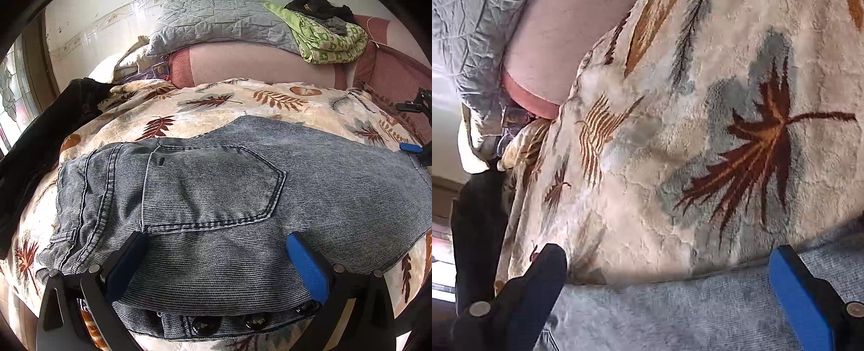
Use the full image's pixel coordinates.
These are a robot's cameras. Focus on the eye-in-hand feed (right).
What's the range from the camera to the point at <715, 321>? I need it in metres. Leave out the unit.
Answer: 0.155
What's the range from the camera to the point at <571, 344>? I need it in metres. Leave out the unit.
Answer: 0.283
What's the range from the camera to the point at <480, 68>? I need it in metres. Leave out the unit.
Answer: 0.601
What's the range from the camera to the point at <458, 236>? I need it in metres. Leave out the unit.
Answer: 0.701
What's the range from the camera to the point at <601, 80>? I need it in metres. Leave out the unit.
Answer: 0.438
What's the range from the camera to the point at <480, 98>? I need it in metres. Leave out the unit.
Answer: 0.674
